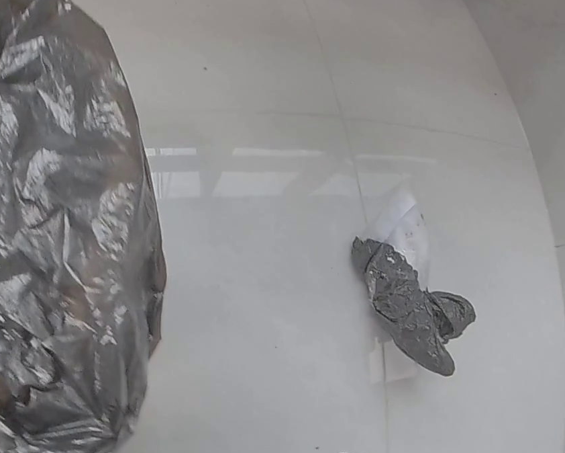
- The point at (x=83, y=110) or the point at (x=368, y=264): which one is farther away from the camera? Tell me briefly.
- The point at (x=368, y=264) lies farther out.
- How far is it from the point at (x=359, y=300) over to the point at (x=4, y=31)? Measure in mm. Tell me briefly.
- About 429 mm, straight-line.
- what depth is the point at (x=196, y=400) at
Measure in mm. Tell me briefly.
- 333 mm from the camera.
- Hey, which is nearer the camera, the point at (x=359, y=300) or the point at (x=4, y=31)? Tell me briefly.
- The point at (x=4, y=31) is nearer.
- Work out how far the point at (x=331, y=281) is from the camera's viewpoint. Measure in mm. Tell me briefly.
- Roughly 431 mm.
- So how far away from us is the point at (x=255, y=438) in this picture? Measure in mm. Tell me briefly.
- Looks like 346 mm.
